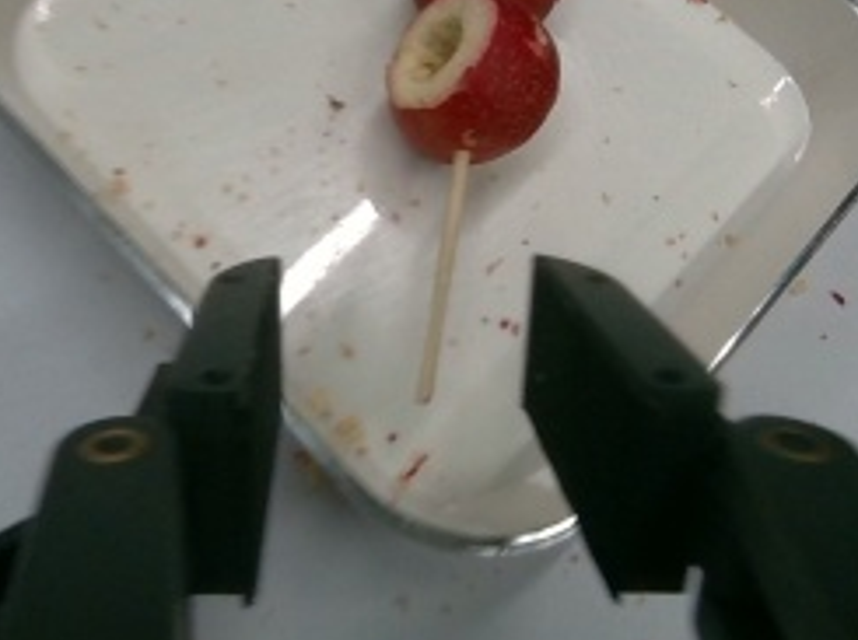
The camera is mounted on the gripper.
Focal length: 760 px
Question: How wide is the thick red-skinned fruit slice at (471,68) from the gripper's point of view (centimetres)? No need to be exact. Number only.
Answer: 3

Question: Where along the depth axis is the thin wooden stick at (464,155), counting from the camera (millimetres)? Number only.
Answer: 134

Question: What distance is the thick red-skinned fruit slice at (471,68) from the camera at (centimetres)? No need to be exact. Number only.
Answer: 13

